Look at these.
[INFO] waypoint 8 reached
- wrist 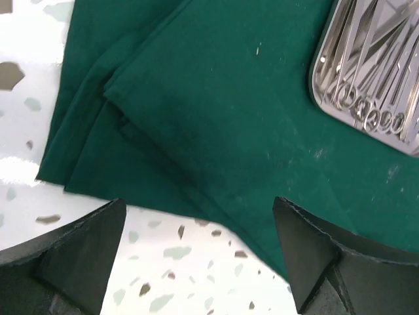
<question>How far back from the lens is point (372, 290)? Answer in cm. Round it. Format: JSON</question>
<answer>{"estimate_cm": 6}</answer>
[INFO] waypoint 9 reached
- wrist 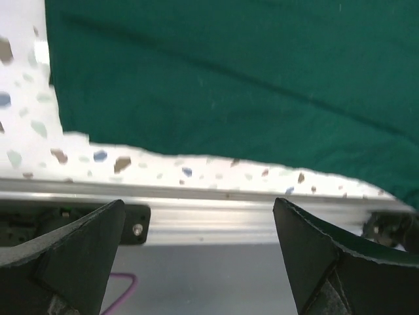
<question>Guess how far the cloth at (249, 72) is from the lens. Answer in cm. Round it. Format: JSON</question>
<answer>{"estimate_cm": 27}</answer>
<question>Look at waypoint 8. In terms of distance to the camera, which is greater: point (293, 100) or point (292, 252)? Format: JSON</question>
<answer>{"estimate": "point (293, 100)"}</answer>
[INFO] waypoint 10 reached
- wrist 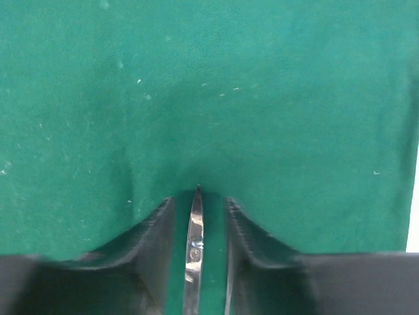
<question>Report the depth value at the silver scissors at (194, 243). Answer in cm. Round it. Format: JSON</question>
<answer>{"estimate_cm": 16}</answer>
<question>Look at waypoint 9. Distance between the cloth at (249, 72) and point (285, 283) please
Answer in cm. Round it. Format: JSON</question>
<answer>{"estimate_cm": 42}</answer>
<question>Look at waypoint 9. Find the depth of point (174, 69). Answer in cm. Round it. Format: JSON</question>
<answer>{"estimate_cm": 25}</answer>
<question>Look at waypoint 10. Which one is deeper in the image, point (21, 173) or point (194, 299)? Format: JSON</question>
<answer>{"estimate": "point (194, 299)"}</answer>
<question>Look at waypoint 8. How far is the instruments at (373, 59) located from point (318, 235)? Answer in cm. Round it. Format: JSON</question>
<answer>{"estimate_cm": 26}</answer>
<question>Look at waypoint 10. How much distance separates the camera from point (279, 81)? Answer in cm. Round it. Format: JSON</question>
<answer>{"estimate_cm": 15}</answer>
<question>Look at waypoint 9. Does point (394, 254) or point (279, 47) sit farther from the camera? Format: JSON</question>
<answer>{"estimate": "point (279, 47)"}</answer>
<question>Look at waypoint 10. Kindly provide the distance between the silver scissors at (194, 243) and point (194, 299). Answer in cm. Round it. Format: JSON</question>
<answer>{"estimate_cm": 4}</answer>
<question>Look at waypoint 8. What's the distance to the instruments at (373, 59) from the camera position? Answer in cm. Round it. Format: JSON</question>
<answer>{"estimate_cm": 27}</answer>
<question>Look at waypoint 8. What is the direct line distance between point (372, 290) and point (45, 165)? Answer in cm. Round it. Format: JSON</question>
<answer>{"estimate_cm": 18}</answer>
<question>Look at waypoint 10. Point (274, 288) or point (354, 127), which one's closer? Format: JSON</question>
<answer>{"estimate": "point (274, 288)"}</answer>
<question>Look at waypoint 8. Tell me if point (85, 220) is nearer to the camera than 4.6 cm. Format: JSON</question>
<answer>{"estimate": false}</answer>
